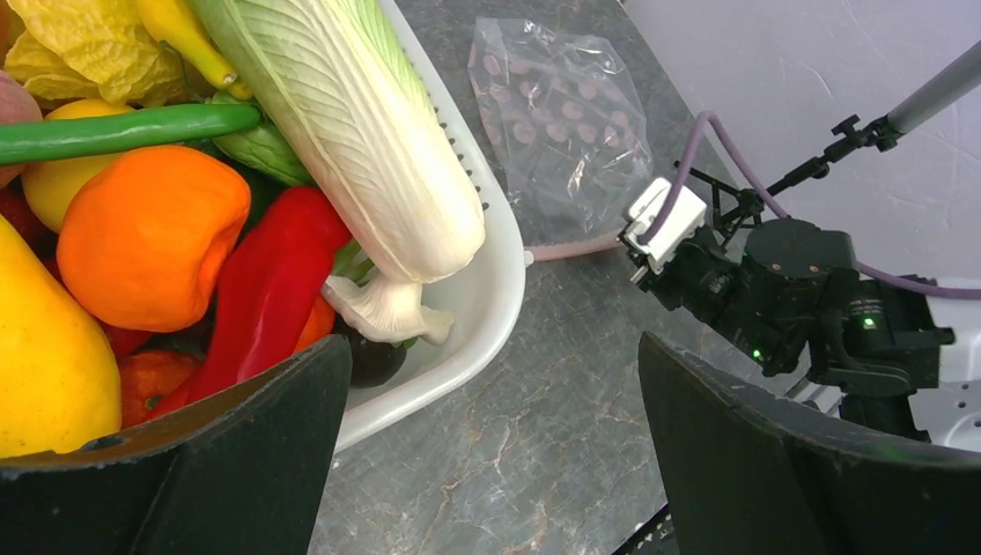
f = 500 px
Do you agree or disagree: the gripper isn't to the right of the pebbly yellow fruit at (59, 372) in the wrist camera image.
disagree
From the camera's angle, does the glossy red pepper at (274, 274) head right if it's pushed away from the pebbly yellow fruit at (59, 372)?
yes
